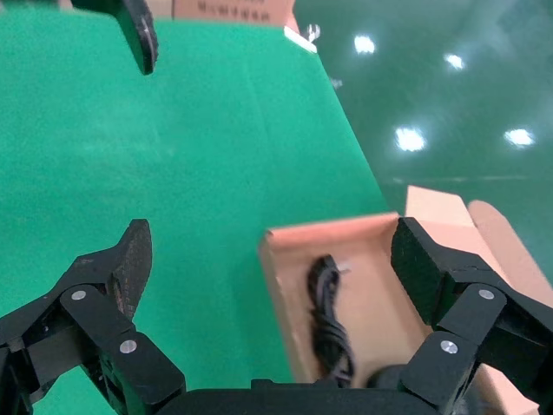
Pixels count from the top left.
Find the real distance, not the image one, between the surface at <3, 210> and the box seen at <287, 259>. roughly 33.5 cm
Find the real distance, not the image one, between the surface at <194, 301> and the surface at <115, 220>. roughly 13.8 cm
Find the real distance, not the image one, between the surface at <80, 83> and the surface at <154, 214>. roughly 25.6 cm
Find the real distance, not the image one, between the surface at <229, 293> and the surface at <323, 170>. roughly 24.5 cm
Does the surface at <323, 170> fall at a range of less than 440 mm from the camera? no
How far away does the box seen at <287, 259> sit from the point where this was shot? roughly 46.6 cm
